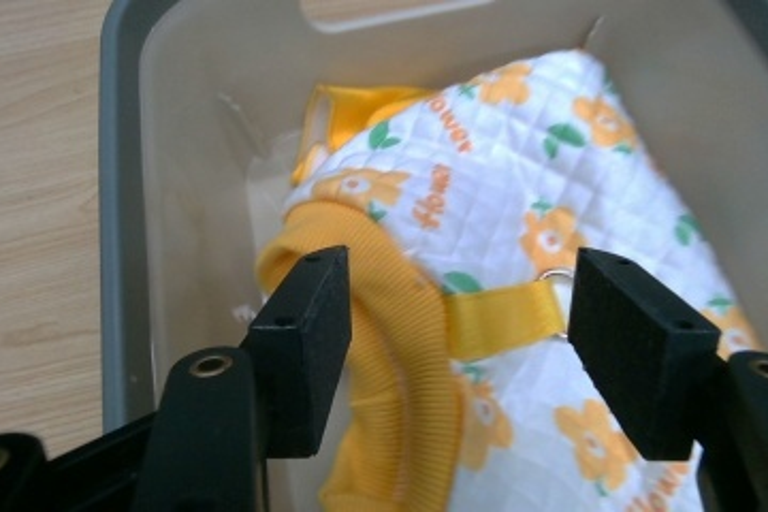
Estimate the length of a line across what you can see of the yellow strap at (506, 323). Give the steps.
Real span ~ 1.9 cm
Opposite edges: (501, 289), (510, 348)
Span in the image = sqrt((510 - 501)**2 + (348 - 289)**2) = 60 px
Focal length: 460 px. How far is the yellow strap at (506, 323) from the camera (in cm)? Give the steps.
Depth = focal length * real span / span in the image = 460 * 1.9 / 60 = 14.6 cm
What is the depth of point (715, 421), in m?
0.07
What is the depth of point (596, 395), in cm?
15.6
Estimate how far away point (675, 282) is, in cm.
16.1
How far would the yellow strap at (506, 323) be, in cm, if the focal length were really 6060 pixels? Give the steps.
Depth = focal length * real span / span in the image = 6060 * 1.9 / 60 = 191.9 cm
